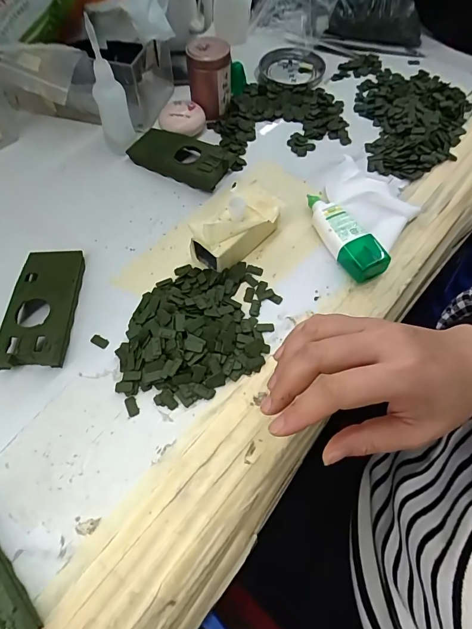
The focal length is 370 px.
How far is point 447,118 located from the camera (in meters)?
0.41

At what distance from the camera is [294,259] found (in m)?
0.33

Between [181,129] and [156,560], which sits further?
[181,129]

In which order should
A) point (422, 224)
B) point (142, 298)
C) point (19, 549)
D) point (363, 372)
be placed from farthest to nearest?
point (422, 224), point (142, 298), point (19, 549), point (363, 372)

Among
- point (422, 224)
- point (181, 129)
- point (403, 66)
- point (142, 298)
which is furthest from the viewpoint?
point (403, 66)

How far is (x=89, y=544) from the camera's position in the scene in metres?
0.23

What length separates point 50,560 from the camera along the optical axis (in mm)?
224

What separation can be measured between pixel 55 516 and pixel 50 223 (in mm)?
247

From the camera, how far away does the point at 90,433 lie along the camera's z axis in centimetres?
25.8

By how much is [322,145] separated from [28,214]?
305 mm

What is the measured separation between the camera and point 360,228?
0.31m

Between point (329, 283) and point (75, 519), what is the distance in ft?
0.82

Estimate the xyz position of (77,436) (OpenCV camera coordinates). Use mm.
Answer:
(-109, 84, 257)

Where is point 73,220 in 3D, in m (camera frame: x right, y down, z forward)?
(-0.152, -0.088, 0.350)

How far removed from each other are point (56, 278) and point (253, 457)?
206 millimetres

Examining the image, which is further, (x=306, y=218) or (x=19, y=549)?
(x=306, y=218)

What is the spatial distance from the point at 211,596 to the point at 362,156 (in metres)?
0.40

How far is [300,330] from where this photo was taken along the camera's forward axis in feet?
0.76

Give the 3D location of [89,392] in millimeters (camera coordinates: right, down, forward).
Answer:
(-107, 57, 273)

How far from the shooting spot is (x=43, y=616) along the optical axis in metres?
0.21

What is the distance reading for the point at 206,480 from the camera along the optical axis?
23.7 centimetres

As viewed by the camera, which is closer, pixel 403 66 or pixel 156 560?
pixel 156 560

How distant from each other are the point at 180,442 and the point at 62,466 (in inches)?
3.12
